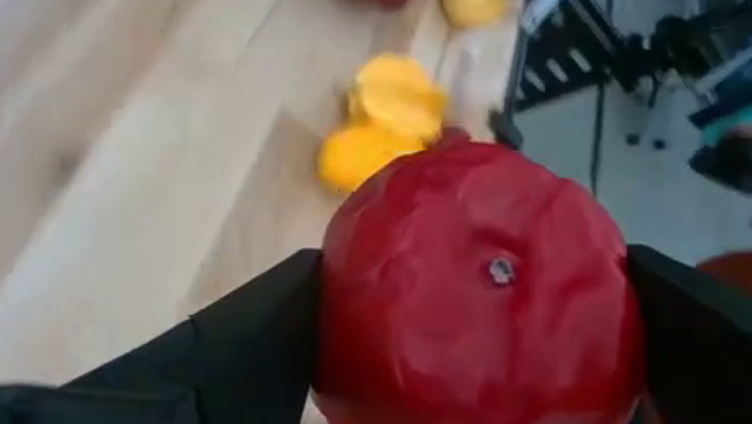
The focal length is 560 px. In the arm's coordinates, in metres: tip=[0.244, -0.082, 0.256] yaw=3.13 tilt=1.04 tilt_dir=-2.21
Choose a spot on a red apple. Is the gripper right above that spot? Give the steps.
Red apple: at (477, 310)
Spot straight below the gripper: (477, 273)
Error right in the picture ~ -0.018 m
Error up in the picture ~ -0.012 m
Picture right, in the arm's axes = (cos(yaw), sin(yaw)) = (cos(3.13), sin(3.13)) = (-1.000, 0.012)
Picture up, in the arm's axes = (-sin(yaw), cos(yaw)) = (-0.012, -1.000)
Move = error right * picture right + error up * picture up = -0.018 * (-1.000, 0.012) + (-0.012) * (-0.012, -1.000) = (0.018, 0.012) m
Target = tip + move = (0.244, -0.082) + (0.018, 0.012) = (0.262, -0.070) m
Distance to move = sqrt(0.018**2 + 0.012**2) = 0.022 m
Lined up (within 0.02 m)? 0.022 >= 0.02, so no
